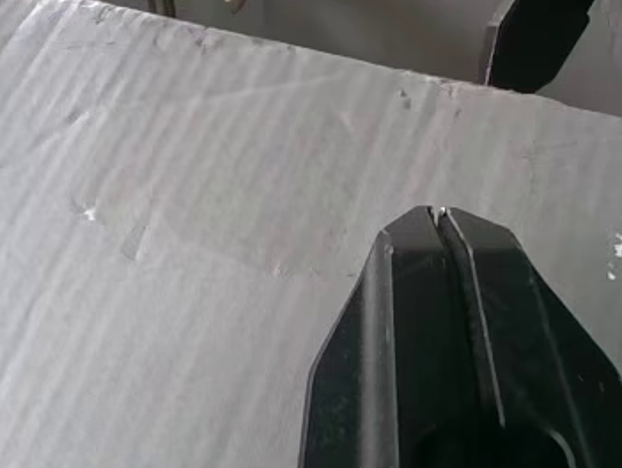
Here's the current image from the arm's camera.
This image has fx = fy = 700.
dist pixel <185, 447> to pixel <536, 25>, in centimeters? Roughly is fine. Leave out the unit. 15
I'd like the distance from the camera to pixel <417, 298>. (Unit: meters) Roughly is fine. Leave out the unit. 0.07
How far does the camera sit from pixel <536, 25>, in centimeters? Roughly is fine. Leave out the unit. 19
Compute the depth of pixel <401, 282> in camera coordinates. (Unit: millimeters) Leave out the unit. 77
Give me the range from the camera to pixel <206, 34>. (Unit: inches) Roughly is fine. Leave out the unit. 5
